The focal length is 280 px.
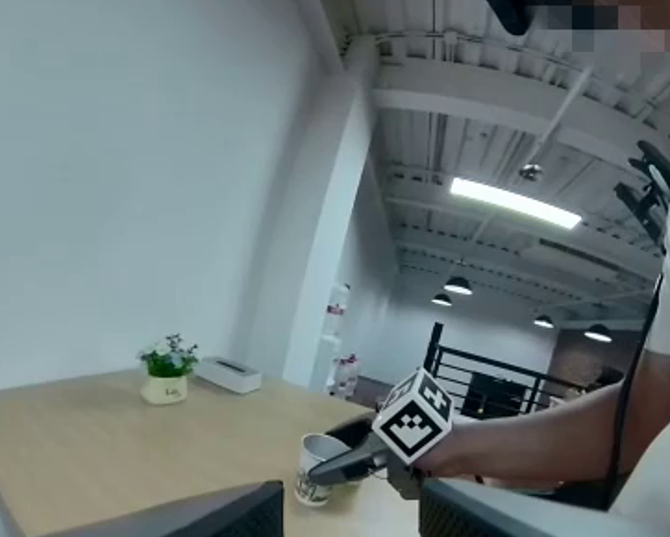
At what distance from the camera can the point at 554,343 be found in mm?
3978

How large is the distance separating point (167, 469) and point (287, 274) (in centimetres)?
111.8

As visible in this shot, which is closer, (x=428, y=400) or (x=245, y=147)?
(x=428, y=400)

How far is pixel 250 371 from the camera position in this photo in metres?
0.91

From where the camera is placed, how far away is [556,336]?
391.3 centimetres

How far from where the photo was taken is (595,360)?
12.030 ft

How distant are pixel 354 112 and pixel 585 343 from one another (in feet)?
17.19

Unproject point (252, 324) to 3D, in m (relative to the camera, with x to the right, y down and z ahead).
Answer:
(-0.442, 0.291, 1.437)

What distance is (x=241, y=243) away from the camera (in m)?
1.27

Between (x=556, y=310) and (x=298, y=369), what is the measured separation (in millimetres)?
4849

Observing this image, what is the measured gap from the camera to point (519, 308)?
4168mm

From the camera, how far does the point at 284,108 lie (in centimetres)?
138.4

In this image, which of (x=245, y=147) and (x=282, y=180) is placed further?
(x=282, y=180)

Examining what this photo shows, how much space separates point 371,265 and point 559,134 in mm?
2473

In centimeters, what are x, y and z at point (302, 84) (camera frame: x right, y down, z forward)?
(-17.6, -103.1, 148.4)

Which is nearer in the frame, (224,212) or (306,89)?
(224,212)

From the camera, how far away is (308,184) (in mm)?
1523

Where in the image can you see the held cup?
[311,491]
